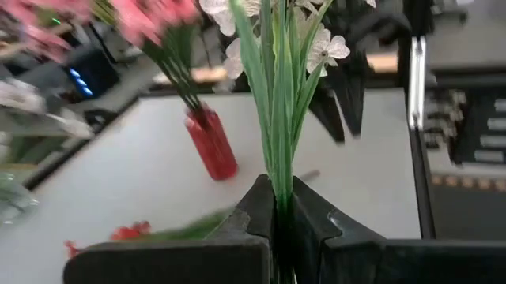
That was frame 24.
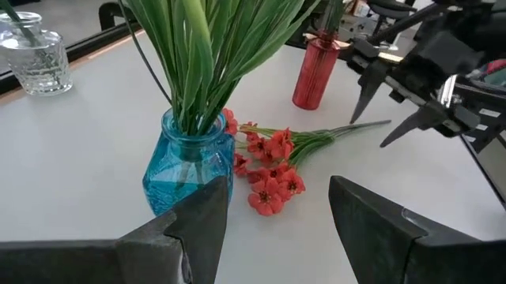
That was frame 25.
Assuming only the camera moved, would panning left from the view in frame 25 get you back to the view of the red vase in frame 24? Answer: no
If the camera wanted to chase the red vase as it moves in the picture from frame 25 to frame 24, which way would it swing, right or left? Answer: left
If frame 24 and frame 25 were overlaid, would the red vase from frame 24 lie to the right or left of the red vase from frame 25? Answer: left
